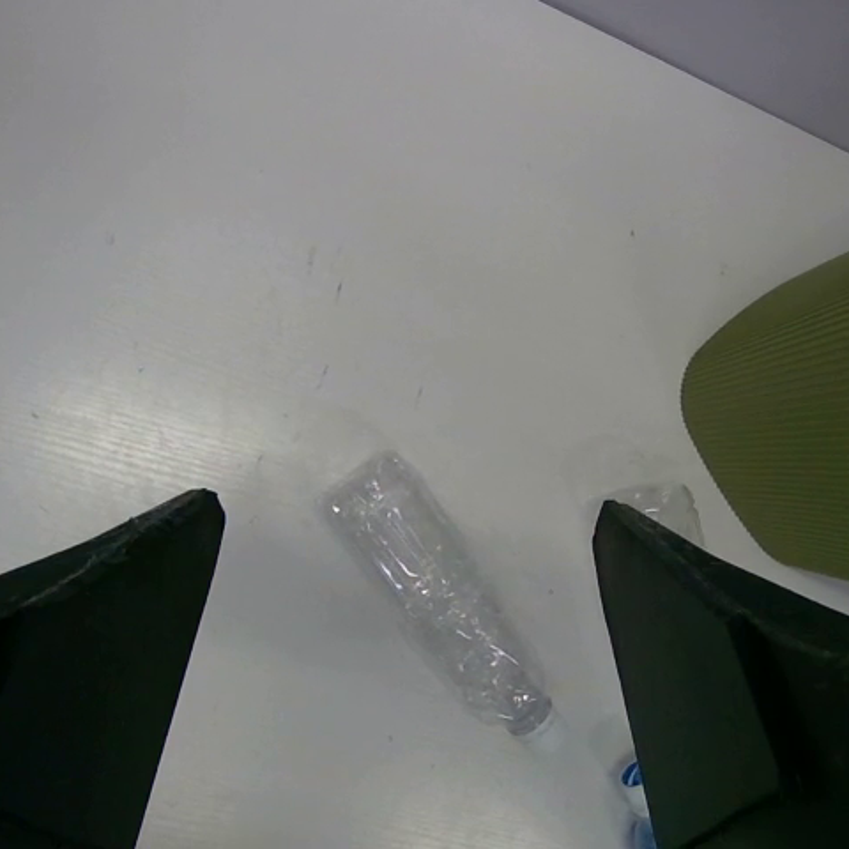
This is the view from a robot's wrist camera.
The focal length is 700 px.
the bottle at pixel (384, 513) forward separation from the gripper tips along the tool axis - 161 millimetres
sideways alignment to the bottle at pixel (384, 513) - 27 millimetres left
